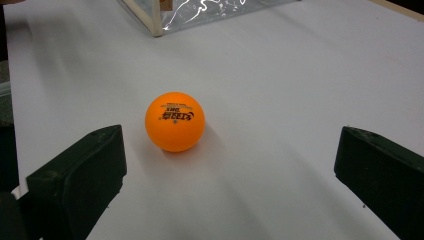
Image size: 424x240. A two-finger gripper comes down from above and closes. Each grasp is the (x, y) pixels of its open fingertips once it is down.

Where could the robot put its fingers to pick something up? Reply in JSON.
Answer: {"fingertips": [[131, 141], [218, 128]]}

